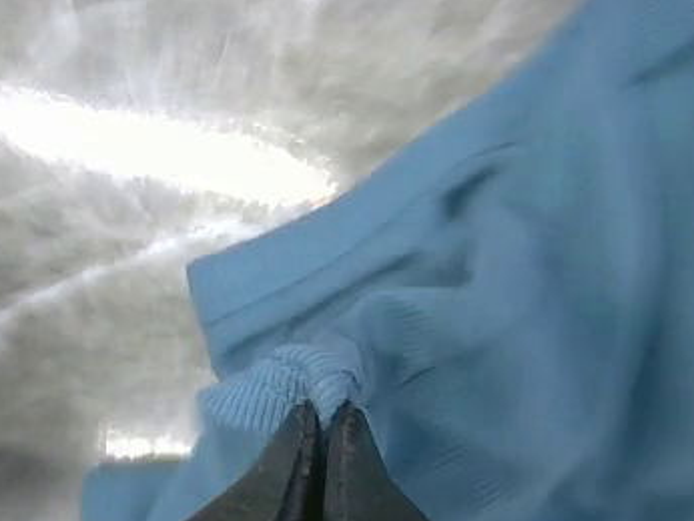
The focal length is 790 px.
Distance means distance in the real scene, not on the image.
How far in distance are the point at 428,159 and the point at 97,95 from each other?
0.329ft

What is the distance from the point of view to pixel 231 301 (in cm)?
22.4

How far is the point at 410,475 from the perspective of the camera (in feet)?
0.678

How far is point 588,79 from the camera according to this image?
0.670 ft

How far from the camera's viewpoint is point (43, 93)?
0.239 m

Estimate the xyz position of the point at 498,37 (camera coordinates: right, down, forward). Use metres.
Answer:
(0.044, -0.064, 0.233)

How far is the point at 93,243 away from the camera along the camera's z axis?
0.238 m

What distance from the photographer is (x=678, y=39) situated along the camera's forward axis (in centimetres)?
20.0

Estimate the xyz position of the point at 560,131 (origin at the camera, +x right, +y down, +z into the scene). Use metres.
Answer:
(0.055, -0.033, 0.206)

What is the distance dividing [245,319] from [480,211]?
71 millimetres

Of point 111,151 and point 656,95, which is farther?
point 111,151

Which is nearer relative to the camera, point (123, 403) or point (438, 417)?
point (438, 417)

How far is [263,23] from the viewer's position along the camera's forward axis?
236 mm

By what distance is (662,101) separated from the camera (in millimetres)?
203

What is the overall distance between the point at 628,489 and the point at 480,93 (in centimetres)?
11.9

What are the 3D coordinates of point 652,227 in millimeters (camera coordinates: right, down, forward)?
(77, -8, 199)

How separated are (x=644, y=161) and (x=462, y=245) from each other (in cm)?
5.0

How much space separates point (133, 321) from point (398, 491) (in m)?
0.155

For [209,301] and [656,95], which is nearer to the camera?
[656,95]

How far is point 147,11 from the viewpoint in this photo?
0.237 meters
